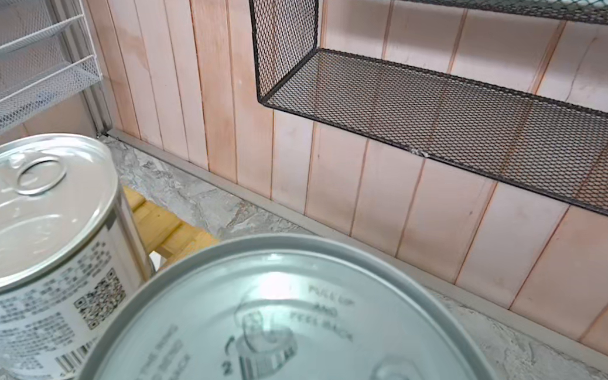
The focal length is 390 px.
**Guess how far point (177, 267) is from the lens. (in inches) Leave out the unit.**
3.3

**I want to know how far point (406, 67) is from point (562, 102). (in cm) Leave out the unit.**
13.6

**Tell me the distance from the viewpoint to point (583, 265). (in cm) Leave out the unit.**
45.0

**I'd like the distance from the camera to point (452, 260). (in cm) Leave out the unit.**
53.4

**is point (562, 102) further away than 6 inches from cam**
Yes.

